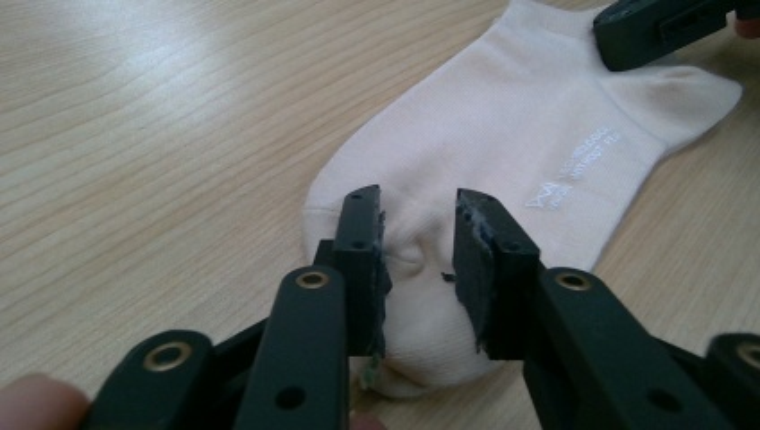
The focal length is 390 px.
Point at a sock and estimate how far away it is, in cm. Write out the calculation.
Location: (535, 129)
Edge pixels: (408, 92), (588, 269)
Size in pixels = sqrt((588 - 408)^2 + (269 - 92)^2) = 252 px
Physical size: about 8.7 cm
Distance from the camera = focal length * physical size / size in pixels = 390 * 8.7 / 252 = 13.5 cm
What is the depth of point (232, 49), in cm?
15.7
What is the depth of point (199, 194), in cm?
12.0
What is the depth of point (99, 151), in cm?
12.4
